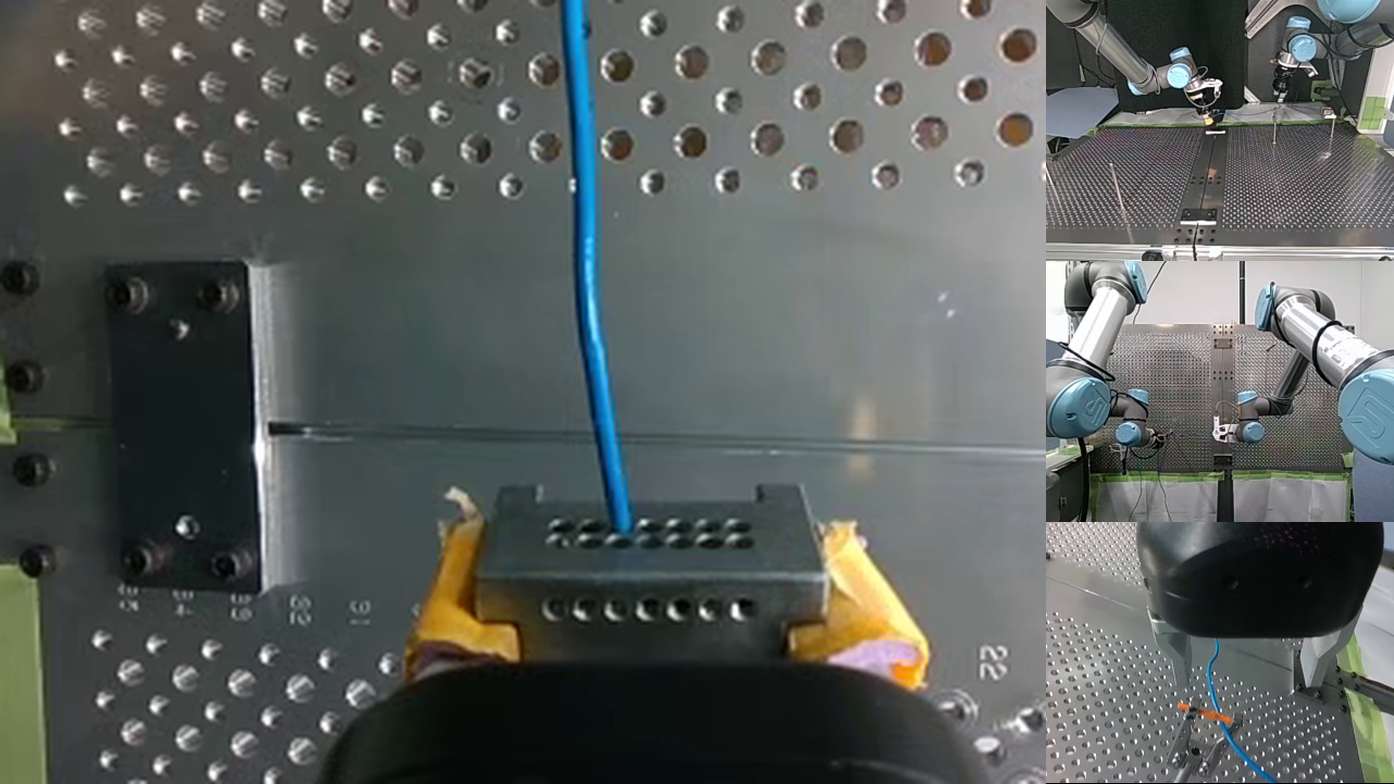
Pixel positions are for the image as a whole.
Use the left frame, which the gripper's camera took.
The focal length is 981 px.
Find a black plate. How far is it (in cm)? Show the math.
Position in the image: (188, 426)
Edges: (176, 261), (187, 584)
Apparent size = sqrt((187 - 176)**2 + (584 - 261)**2) = 323 px
True size ~ 9.8 cm
Distance = focal length * true size / apparent size = 981 * 9.8 / 323 = 29.8 cm
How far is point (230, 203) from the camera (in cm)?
29.0
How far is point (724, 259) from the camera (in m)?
0.261
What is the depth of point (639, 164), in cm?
26.3
